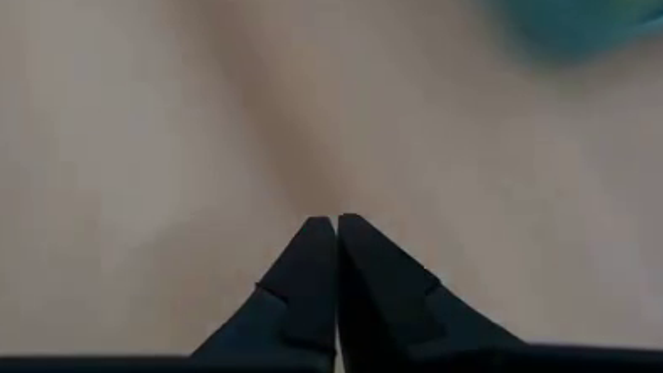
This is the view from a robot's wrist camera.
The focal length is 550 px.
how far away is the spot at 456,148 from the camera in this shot Around 25.5 cm
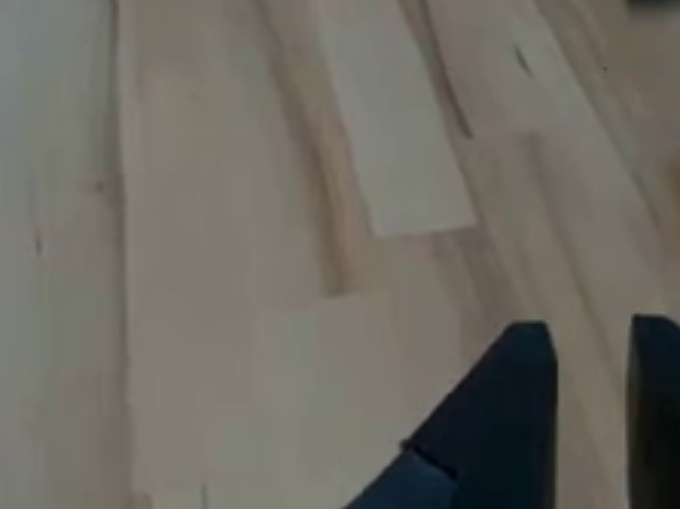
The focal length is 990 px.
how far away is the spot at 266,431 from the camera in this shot Around 33.2 cm
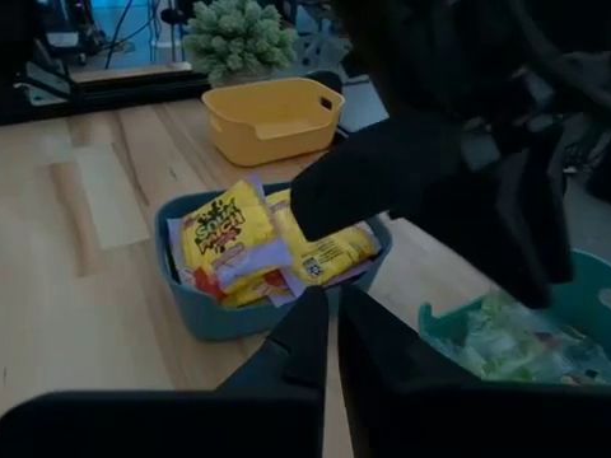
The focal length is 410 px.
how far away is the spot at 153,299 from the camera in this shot Around 30.2 cm
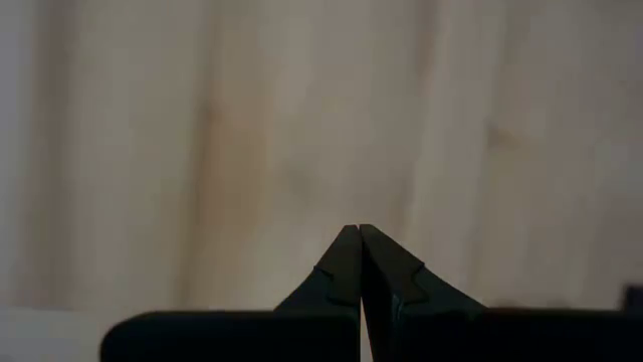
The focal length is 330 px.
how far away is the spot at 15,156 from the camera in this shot Around 17.9 cm
